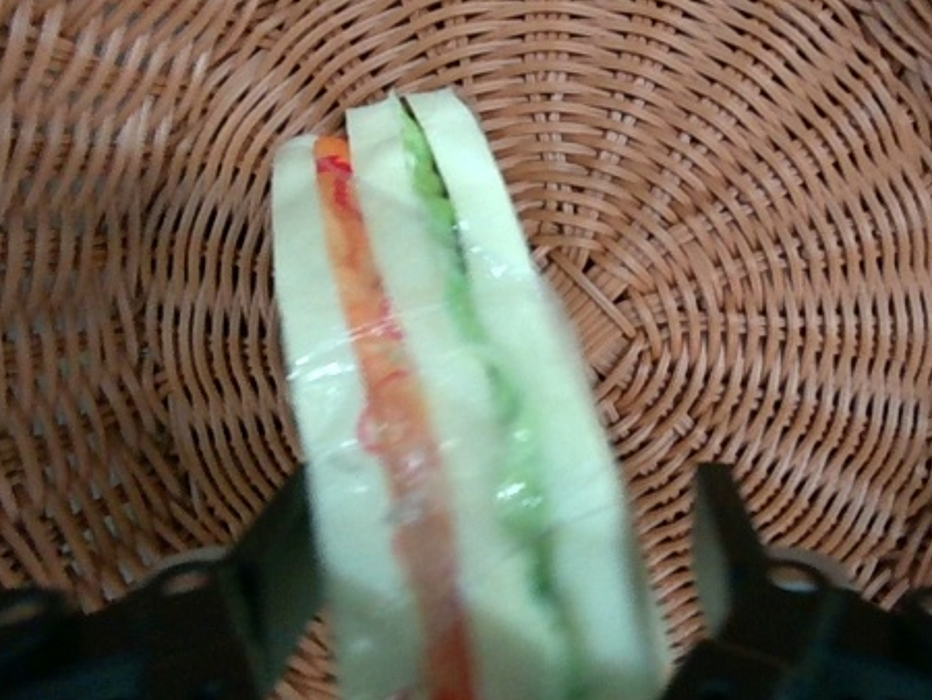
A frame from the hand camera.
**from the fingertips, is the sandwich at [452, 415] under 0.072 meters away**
yes

